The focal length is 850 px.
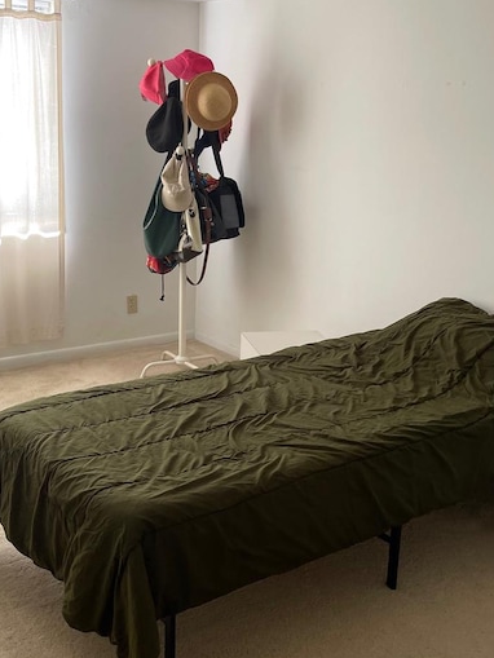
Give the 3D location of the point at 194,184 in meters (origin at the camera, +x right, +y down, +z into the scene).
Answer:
(-0.27, -0.75, 4.40)

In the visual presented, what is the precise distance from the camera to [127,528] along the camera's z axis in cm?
215

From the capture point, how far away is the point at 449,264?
3697mm

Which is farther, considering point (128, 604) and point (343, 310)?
point (343, 310)

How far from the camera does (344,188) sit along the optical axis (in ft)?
13.7

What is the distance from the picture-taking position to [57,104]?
4615mm

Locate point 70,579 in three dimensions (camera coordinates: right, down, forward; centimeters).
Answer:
(-47, 66, 224)

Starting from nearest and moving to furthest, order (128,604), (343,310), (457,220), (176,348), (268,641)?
(128,604), (268,641), (457,220), (343,310), (176,348)

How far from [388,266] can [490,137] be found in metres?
0.80

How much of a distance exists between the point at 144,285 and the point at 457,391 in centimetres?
260

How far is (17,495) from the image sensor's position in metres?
2.63

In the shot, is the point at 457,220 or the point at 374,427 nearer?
the point at 374,427

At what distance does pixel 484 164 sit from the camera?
349 centimetres

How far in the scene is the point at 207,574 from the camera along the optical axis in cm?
223

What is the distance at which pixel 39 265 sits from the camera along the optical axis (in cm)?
477

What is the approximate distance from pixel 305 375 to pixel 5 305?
2107 millimetres

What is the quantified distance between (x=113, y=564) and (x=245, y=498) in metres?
0.40

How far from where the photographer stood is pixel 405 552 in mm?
2981

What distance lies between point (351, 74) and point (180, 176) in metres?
0.98

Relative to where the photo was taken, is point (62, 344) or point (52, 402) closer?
point (52, 402)

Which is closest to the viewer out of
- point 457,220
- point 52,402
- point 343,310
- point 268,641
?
point 268,641

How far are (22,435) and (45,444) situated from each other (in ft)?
0.40

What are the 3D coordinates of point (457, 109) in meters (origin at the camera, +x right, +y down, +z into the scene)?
(0.89, -0.93, 3.57)
